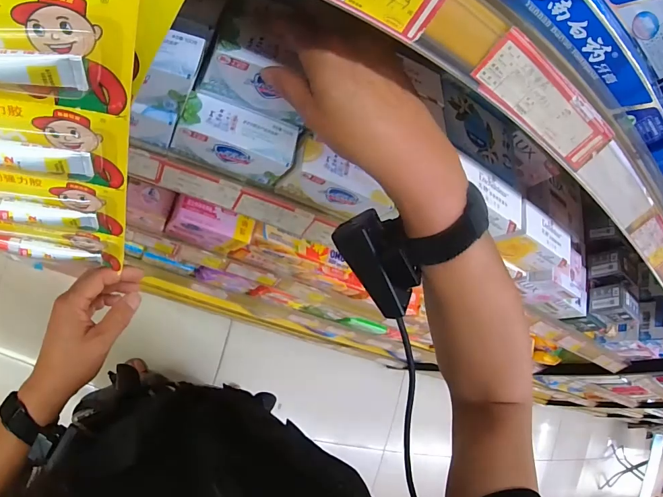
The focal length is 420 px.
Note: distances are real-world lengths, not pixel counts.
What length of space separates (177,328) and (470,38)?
1.15 m

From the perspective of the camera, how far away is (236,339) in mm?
1286

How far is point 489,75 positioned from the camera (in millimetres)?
186

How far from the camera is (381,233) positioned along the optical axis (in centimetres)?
27.4

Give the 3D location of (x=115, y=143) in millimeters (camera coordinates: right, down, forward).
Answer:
(-85, -44, 146)

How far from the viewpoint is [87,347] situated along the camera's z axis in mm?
285

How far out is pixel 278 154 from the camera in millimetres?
330

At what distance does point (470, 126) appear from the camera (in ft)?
1.20

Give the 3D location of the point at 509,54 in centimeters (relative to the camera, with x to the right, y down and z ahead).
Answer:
(9.5, -9.1, 17.5)

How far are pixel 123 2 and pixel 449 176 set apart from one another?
19.4 cm

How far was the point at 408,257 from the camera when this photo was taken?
0.857ft

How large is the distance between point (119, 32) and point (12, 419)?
12.69 inches

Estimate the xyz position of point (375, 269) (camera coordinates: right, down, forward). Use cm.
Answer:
(2.9, 1.3, 27.0)

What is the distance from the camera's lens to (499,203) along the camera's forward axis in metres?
0.35

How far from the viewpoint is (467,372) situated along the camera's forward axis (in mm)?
291
